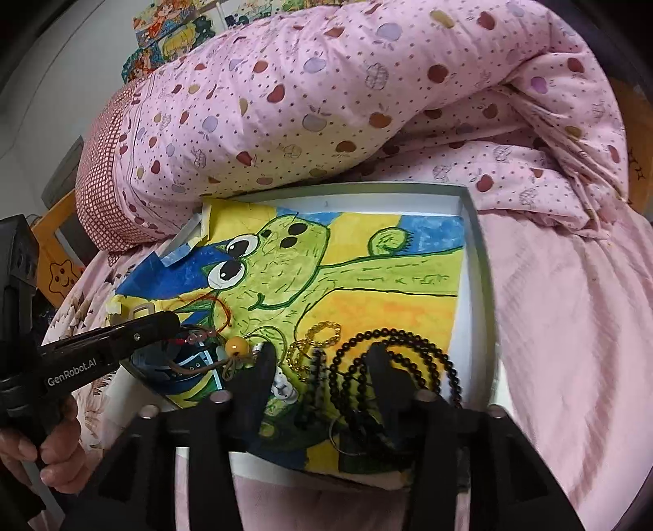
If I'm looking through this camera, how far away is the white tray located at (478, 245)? 16.2cm
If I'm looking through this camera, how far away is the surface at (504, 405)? 10.8cm
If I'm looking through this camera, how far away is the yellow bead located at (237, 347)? 16.9cm
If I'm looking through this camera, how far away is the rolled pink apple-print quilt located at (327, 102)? 16.2cm
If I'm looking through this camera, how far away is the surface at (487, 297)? 13.2cm
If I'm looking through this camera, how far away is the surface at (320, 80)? 14.8cm
